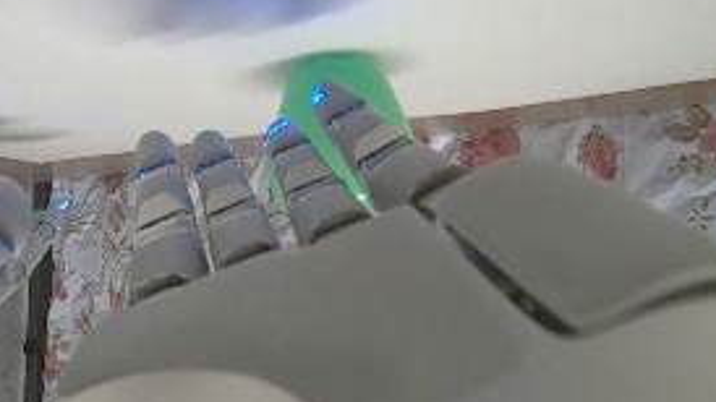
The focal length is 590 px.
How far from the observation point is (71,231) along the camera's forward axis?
94.0cm

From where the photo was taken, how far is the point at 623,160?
1.975 ft

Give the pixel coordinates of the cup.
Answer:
[374,90]

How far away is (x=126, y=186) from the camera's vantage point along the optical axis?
88.2 cm

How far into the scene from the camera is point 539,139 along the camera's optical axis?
63.4 cm

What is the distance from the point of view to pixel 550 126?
63.0cm

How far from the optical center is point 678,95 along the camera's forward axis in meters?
0.531

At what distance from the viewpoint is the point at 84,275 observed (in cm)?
92.4

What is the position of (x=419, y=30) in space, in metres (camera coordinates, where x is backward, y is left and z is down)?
(-0.253, -0.024, -0.068)

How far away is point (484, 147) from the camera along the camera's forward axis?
0.657 m
